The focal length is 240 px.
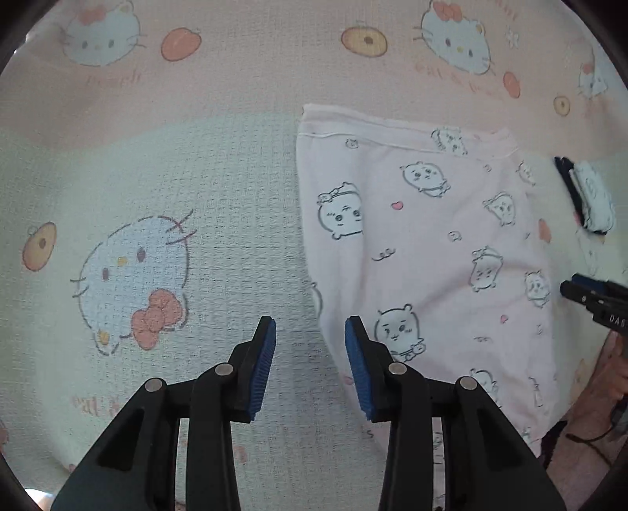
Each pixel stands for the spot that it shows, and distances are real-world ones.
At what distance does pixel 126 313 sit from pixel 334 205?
0.604 ft

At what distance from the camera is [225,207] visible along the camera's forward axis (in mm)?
178

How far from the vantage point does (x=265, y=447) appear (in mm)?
127

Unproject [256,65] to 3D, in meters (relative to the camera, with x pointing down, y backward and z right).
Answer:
(-0.246, -0.223, -0.068)

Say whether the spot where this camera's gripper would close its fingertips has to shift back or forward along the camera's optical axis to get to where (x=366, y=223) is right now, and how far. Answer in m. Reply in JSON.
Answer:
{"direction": "forward", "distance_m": 0.033}

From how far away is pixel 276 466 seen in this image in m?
0.123

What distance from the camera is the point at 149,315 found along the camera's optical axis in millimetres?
150

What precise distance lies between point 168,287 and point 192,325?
0.117 ft

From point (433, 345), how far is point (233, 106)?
288 mm

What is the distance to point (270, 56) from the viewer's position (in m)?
0.226

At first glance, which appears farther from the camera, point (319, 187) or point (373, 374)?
point (319, 187)

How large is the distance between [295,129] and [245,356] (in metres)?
0.199

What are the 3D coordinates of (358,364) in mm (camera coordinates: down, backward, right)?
(42, -90, 19)

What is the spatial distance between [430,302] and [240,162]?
188mm

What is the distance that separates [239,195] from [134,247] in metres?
0.104

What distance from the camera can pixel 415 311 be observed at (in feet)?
0.483

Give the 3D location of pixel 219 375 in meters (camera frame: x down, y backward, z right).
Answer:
(0.039, -0.072, -0.031)

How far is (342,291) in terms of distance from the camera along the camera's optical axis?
0.148m

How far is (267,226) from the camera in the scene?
17.4 cm

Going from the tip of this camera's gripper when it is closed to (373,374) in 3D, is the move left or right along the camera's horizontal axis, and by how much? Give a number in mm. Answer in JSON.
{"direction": "right", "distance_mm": 23}

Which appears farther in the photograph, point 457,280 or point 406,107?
point 406,107

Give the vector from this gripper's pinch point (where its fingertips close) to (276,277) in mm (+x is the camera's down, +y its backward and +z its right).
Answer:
(-24, -32, -23)

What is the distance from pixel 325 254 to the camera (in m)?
0.155

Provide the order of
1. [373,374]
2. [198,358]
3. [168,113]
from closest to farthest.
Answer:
[373,374] < [198,358] < [168,113]

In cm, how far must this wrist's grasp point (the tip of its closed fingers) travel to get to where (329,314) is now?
1.9

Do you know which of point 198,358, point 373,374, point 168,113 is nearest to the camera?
point 373,374

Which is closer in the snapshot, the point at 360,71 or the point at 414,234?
the point at 414,234
